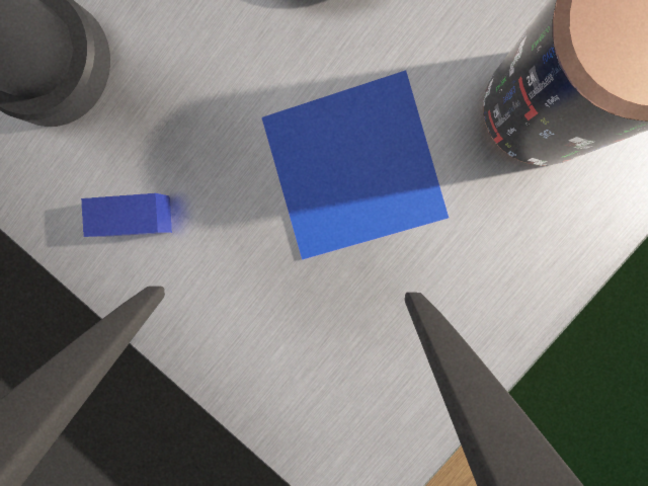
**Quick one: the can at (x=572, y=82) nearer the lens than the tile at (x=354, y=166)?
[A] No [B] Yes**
B

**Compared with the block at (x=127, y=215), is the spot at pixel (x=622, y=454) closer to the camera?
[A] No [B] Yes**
A

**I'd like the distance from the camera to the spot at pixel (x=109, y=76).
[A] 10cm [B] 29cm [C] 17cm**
B

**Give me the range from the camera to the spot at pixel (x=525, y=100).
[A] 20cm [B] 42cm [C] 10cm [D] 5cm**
A

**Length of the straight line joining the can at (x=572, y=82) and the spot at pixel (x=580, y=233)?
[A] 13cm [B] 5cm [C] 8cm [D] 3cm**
A

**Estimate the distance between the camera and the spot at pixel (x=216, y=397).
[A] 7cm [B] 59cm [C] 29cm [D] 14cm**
C

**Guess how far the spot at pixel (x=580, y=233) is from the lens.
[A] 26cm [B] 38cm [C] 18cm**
A

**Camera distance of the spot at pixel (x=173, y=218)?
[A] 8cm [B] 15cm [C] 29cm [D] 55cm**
C

